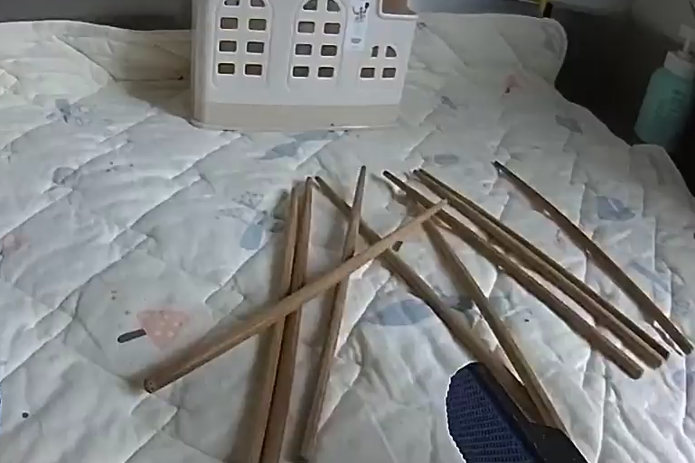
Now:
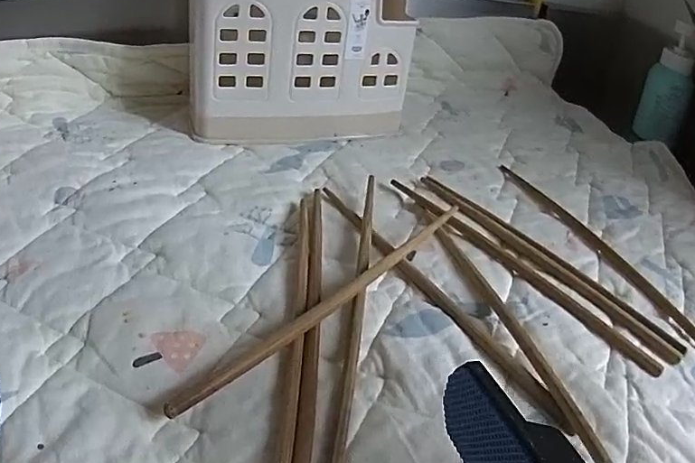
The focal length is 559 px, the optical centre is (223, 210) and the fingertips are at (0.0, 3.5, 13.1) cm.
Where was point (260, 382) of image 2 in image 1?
[239, 362]
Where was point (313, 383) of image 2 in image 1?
[290, 365]
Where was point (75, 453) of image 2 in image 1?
[57, 423]
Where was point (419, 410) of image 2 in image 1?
[394, 397]
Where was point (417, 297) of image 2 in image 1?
[401, 287]
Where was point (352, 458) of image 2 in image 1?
[323, 440]
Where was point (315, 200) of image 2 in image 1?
[307, 188]
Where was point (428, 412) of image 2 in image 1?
[403, 400]
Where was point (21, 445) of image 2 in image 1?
[7, 413]
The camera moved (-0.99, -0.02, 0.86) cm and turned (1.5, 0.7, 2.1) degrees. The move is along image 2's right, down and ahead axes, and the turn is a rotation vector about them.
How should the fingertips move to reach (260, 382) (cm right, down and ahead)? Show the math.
Same point in image 1: (239, 362)
Lens distortion: small
Without the rotation = (239, 362) rotated by (-1.5, -0.7, -2.1) degrees = (238, 377)
Shift in x = 238 − 260 = -22 px
Pixels from centre = 238 − 223 = 15 px
Depth = (focal length × move right − pixels from centre × move ahead) ÷ shift = (559 × (-0.99) − 15 × 0.86) ÷ (-22) = (-553.41 − 12.9) ÷ (-22) = -566.31 ÷ (-22) = 25.7 cm
Right of the camera ≈ 1.8 cm
Down from the camera ≈ 8.2 cm
Offset = (right, down, depth) − fingertips = (1.8, 8.2, 25.7) − (0.0, 3.5, 13.1) = (1.8, 4.7, 12.6) cm
Between the fingers? no
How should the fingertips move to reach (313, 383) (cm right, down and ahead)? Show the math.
Same point in image 1: (290, 365)
Lens distortion: small
Without the rotation = (290, 365) rotated by (-1.5, -0.7, -2.1) degrees = (289, 378)
Shift in x = 289 − 313 = -24 px
Pixels from centre = 289 − 223 = 66 px
Depth = (focal length × move right − pixels from centre × move ahead) ÷ shift = (559 × (-0.99) − 66 × 0.86) ÷ (-24) = (-553.41 − 56.76) ÷ (-24) = -610.17 ÷ (-24) = 25.4 cm
Right of the camera ≈ 4.2 cm
Down from the camera ≈ 8.2 cm
Offset = (right, down, depth) − fingertips = (4.2, 8.2, 25.4) − (0.0, 3.5, 13.1) = (4.2, 4.7, 12.3) cm
Between the fingers? no
